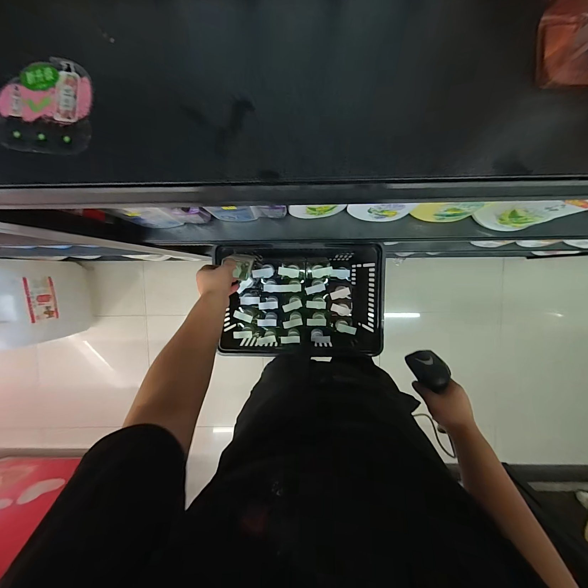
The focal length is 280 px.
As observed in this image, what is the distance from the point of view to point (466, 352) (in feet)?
5.204

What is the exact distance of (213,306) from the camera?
1.736ft

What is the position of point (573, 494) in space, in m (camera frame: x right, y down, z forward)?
(1.275, 0.917, 1.261)

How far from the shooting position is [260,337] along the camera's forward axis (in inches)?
32.19

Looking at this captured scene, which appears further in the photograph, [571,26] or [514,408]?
[514,408]

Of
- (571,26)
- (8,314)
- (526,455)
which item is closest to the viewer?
(571,26)

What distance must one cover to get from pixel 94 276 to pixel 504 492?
1796 mm

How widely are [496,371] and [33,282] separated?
2.252m

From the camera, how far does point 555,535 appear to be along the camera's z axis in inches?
40.18

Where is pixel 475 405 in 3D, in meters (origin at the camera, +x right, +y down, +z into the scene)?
(1.014, 0.622, 1.544)

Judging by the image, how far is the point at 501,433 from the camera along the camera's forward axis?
1.476 metres

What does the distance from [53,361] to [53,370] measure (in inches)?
3.37

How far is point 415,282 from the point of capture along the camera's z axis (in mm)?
1641

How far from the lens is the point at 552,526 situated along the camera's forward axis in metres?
1.039

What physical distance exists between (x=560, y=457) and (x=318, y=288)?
162.1cm

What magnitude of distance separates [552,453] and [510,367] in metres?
0.434

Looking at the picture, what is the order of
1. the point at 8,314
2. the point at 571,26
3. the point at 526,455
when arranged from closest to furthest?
the point at 571,26 → the point at 8,314 → the point at 526,455

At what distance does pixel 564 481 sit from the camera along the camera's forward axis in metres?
1.290

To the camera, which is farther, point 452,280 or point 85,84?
point 452,280

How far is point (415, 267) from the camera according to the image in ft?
5.324

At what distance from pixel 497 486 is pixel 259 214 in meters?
0.596

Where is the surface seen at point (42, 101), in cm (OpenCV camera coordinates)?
(-17.8, -13.6, 19.6)

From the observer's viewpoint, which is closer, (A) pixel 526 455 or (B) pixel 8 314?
(B) pixel 8 314
